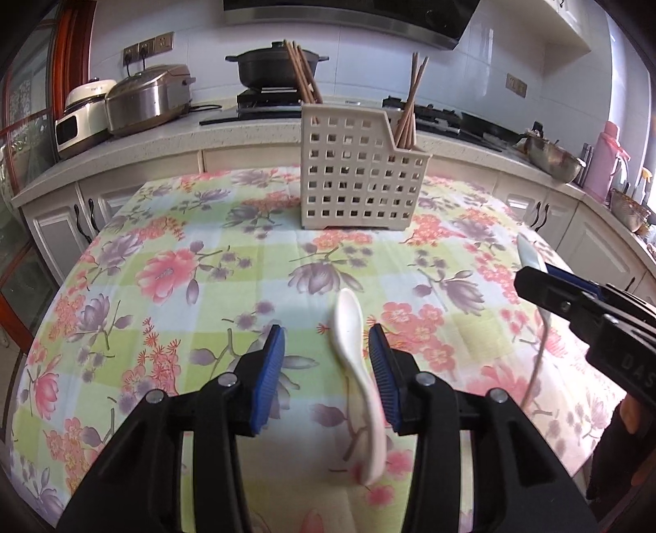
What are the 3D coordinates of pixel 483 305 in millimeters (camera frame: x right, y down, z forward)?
(163, 37, 227)

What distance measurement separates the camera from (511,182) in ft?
1.83

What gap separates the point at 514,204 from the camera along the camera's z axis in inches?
24.38

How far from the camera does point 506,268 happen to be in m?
0.28

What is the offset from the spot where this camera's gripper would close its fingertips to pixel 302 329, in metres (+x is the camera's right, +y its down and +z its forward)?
(-0.019, 0.012, 0.065)

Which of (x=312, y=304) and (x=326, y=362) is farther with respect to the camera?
(x=312, y=304)

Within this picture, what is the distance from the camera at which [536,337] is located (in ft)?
0.64

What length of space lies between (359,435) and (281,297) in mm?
132

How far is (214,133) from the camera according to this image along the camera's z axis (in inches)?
15.25

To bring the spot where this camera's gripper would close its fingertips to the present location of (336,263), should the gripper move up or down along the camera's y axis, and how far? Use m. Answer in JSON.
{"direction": "up", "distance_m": 0.041}

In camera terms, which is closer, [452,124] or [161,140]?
[161,140]

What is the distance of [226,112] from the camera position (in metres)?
0.54

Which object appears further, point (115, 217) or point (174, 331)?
point (115, 217)

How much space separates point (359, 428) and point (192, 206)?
1.180 feet

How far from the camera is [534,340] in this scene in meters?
0.19

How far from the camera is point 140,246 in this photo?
0.851 feet

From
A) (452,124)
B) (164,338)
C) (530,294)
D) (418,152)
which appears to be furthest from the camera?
(452,124)

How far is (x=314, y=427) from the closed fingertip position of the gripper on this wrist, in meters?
0.07

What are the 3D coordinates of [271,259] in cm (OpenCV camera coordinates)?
(-5.8, -1.0, 25.7)

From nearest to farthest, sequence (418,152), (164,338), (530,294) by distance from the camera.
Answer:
(530,294) → (164,338) → (418,152)

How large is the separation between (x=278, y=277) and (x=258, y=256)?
40 mm

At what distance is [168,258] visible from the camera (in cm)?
24.7

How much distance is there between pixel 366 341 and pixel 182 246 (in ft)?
0.76

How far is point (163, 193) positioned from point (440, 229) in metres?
0.47

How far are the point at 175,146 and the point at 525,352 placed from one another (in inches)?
24.26

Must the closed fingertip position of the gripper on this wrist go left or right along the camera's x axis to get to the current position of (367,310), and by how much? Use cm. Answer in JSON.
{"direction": "right", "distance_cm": 3.5}

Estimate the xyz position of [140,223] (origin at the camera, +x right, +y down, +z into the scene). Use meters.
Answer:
(-0.282, -0.070, 0.301)
